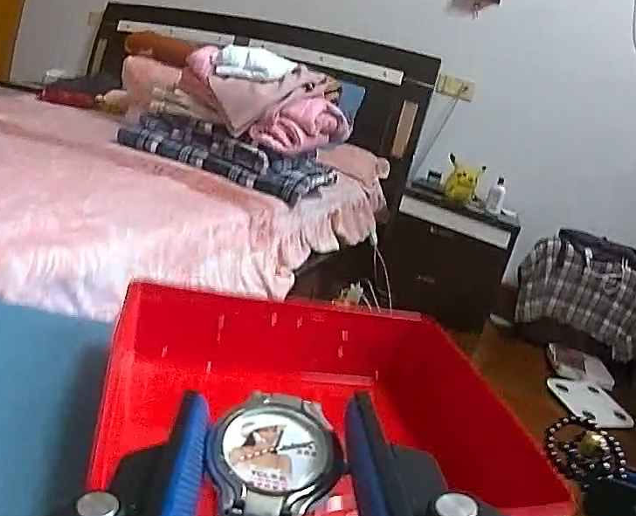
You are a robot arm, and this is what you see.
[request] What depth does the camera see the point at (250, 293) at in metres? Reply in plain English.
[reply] Around 1.22 m.
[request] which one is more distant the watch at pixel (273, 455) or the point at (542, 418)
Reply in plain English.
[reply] The point at (542, 418) lies farther out.
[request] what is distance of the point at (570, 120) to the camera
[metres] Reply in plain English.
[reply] The depth is 2.16 m.
